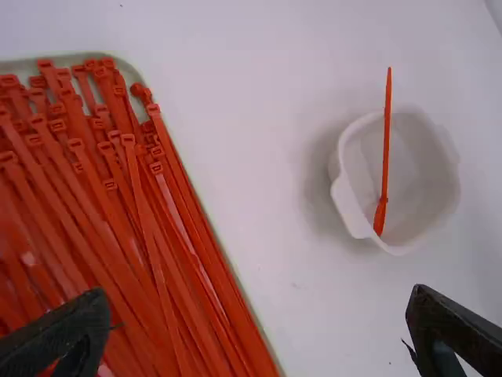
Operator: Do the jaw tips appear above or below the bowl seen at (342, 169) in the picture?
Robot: Below.
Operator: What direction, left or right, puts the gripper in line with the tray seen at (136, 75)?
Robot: Left.
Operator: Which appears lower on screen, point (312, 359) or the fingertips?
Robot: Point (312, 359).
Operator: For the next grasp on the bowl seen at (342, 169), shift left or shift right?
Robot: Right.
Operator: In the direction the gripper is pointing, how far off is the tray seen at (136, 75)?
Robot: 18.8 centimetres.
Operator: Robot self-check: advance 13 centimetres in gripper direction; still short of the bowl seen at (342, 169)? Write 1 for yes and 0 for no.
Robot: 1
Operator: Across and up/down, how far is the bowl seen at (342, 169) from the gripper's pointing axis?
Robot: 7.8 centimetres right; 3.4 centimetres down.
